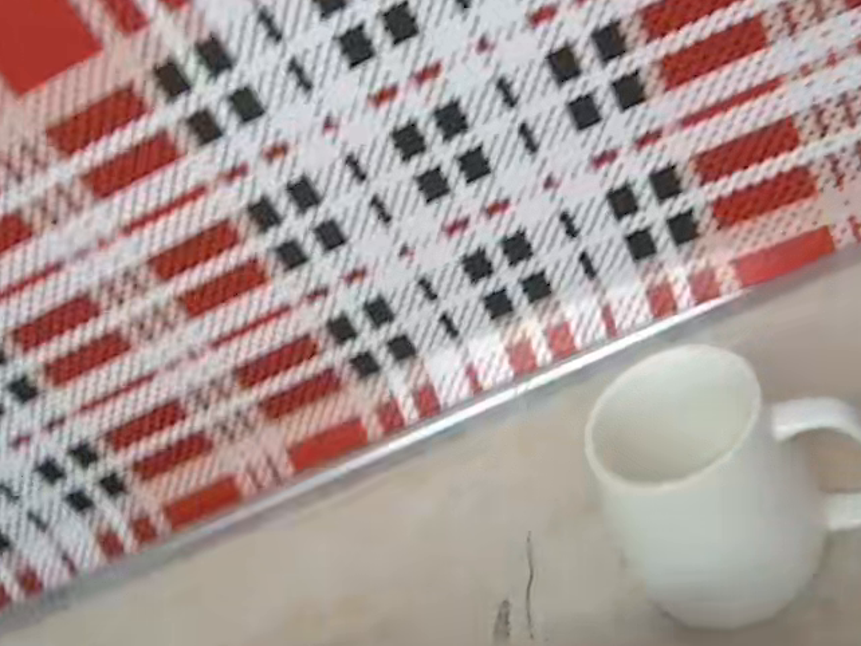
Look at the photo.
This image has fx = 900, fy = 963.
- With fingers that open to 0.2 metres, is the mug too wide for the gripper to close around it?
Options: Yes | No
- No
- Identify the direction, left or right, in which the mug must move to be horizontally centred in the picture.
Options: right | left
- left
